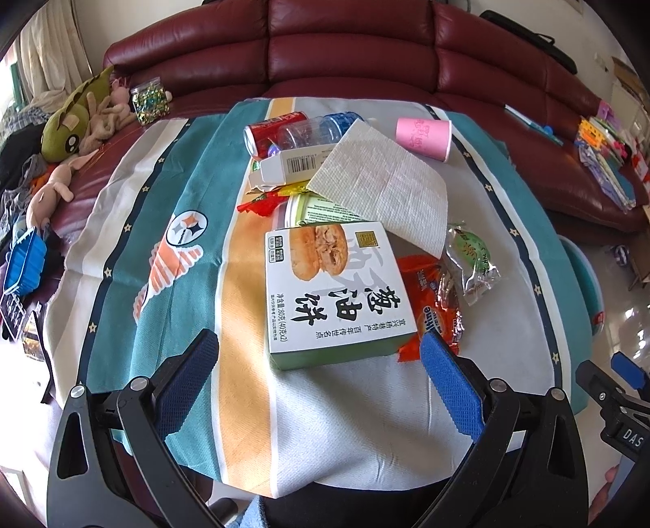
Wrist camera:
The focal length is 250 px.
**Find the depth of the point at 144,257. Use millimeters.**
312 mm from the camera.

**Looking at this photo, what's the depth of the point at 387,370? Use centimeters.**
Roughly 19.1 cm.

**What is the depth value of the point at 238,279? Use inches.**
9.5 in or so.

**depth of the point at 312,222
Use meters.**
Maybe 0.220 m.

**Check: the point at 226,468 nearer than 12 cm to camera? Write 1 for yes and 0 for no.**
0

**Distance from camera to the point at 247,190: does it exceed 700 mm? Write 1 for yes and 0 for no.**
0

